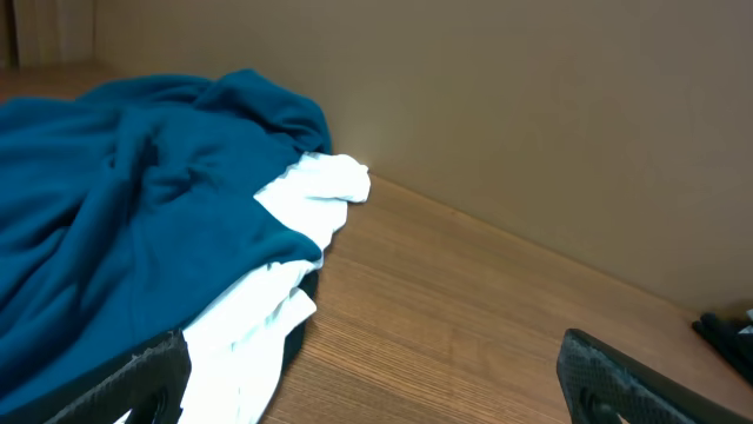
Fingertips to the blue shirt @ (118,223): how far? Measure in mm.
267mm
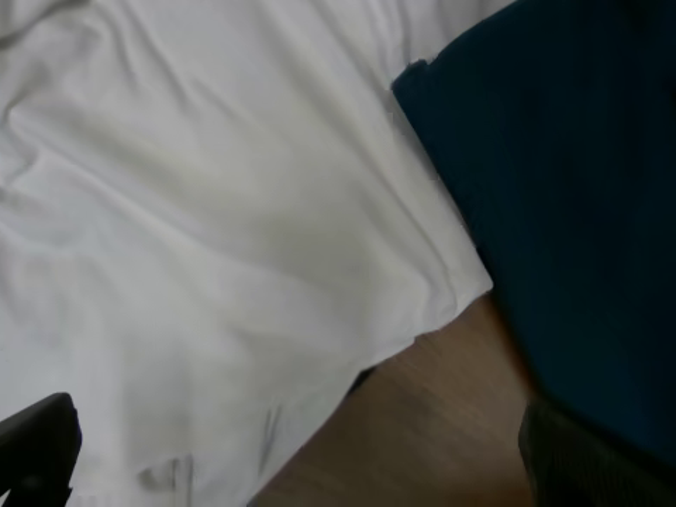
Fingertips to the white cloth @ (135,211): how far? Measure in mm.
120mm
